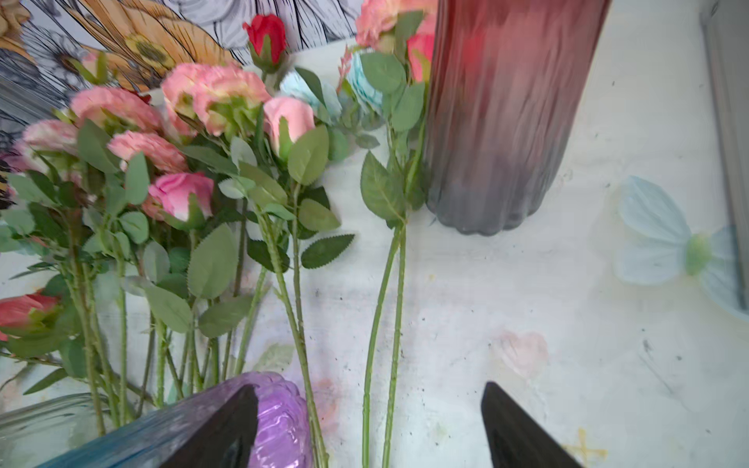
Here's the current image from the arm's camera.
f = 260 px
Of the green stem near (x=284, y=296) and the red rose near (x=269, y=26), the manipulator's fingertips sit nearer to the green stem.
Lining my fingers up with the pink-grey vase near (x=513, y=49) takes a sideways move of 56 mm to the right.
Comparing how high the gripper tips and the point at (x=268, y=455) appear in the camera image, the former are higher.
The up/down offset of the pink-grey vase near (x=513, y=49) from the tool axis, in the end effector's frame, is 106 mm up.
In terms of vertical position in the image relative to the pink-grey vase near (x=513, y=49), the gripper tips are further down.
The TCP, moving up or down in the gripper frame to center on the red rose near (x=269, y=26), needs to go 175 mm up.
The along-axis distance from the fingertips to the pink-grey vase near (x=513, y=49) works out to 61 mm.
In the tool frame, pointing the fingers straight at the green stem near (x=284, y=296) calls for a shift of 74 mm to the left and 53 mm down.
